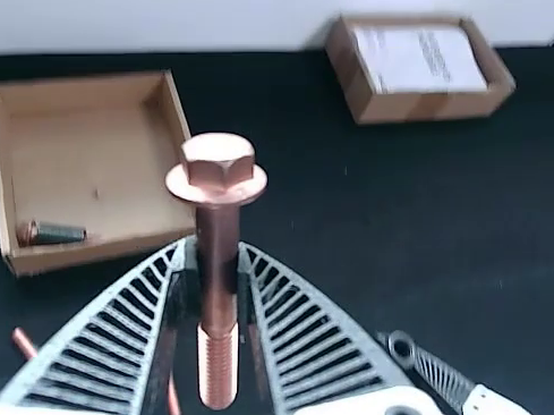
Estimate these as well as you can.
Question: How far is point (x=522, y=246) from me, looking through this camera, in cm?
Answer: That's 53.3cm.

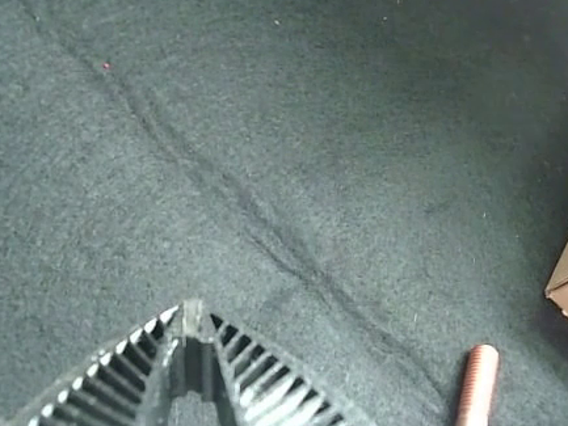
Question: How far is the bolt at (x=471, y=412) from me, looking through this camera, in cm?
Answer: That's 17.3cm.

